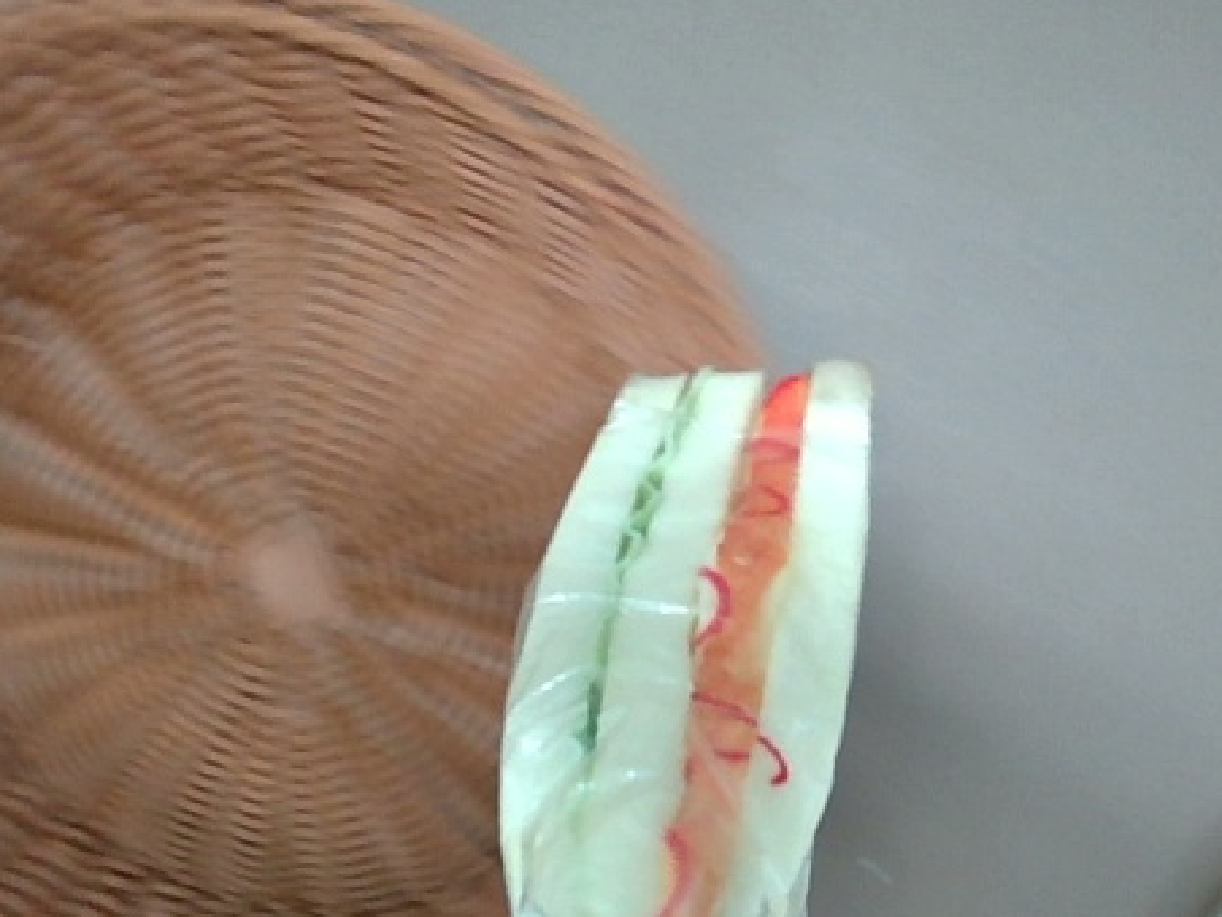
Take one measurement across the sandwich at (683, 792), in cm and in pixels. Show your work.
Actual size ≈ 4.4 cm
Edges: (502, 767), (823, 813)
Apparent size = √((823 - 502)² + (813 - 767)²) = 324 px
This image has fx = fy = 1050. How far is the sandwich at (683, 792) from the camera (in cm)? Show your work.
Depth = focal length × actual size / apparent size = 1050 × 4.4 / 324 = 14.3 cm
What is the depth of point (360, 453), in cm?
30.3
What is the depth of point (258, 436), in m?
0.304
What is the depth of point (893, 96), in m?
0.292
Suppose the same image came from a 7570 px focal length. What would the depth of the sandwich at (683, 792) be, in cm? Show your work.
Depth = focal length × actual size / apparent size = 7570 × 4.4 / 324 = 102.8 cm
